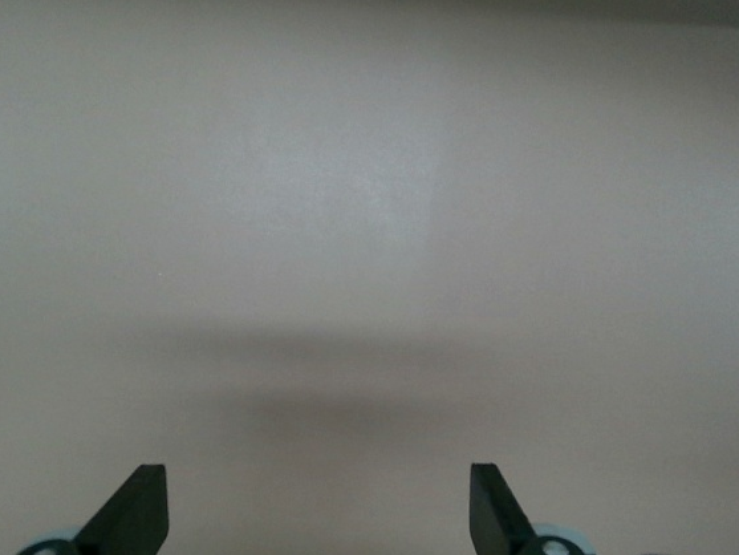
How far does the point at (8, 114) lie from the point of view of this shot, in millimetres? About 505 mm.
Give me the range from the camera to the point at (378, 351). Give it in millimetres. About 543 mm.
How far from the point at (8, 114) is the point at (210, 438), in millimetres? About 390 mm.
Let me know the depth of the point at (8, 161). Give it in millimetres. About 507 mm.
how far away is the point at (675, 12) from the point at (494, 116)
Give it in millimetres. About 222 mm.
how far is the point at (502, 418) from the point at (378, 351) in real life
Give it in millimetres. About 153 mm.
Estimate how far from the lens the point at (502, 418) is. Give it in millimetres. About 556 mm.
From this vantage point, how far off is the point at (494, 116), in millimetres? About 540 mm.
